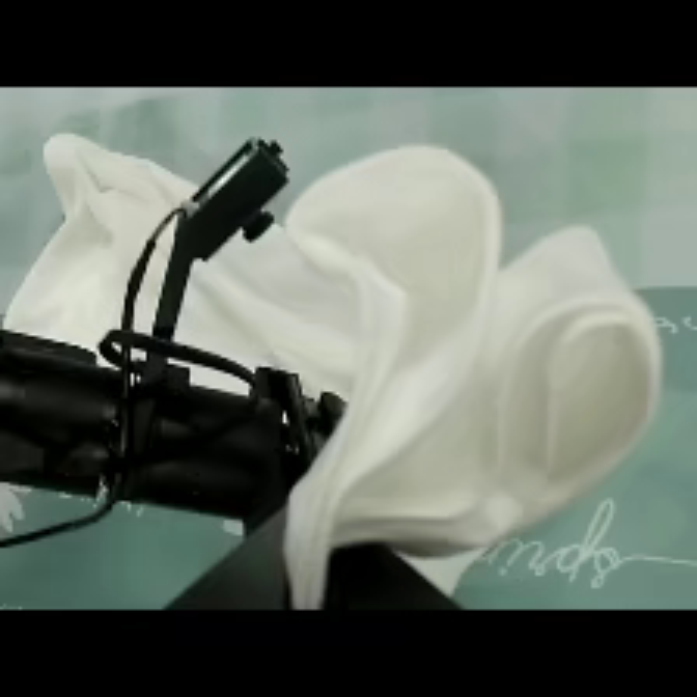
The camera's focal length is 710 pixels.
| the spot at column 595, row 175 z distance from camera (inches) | 14.8 |
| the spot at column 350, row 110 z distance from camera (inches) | 17.8 |
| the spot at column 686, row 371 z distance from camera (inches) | 13.9 |
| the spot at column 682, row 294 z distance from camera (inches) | 13.9 |
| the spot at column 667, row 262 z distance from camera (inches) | 14.1 |
